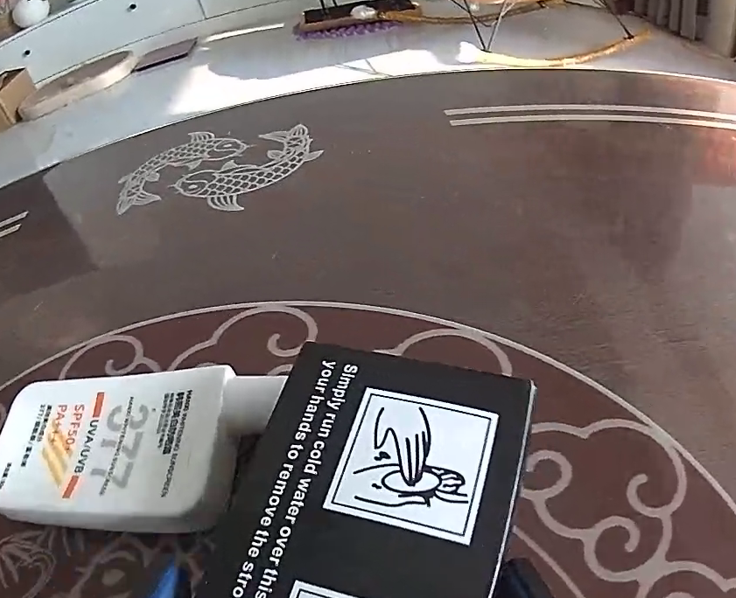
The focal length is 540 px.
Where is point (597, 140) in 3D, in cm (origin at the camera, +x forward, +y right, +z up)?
(26.8, 12.4, 9.2)

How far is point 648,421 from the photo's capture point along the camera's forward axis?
0.146 meters

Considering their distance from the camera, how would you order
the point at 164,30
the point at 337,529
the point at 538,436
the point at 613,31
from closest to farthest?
1. the point at 337,529
2. the point at 538,436
3. the point at 613,31
4. the point at 164,30

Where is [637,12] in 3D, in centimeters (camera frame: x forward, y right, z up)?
(206.6, 125.6, 143.7)

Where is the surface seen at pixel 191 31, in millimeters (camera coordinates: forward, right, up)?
(2234, -788, 1312)

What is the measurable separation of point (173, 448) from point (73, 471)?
0.034 m

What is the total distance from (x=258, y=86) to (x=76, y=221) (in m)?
1.507

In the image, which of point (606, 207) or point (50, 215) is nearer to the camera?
point (606, 207)

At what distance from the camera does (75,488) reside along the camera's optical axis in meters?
0.134

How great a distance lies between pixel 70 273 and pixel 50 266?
22 mm

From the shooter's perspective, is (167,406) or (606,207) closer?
(167,406)

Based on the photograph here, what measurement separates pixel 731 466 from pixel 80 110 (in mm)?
2392

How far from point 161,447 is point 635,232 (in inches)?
7.89

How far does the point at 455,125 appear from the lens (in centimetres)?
28.8

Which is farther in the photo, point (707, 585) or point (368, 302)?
point (368, 302)

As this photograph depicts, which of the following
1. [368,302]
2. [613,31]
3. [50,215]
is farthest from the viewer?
[613,31]

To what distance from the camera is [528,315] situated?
18.3cm

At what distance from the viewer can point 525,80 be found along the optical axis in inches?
12.71

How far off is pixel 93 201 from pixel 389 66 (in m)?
1.476

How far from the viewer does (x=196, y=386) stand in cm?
16.2

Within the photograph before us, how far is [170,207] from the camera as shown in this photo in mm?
273

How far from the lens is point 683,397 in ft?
0.495

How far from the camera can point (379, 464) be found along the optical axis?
0.362 ft
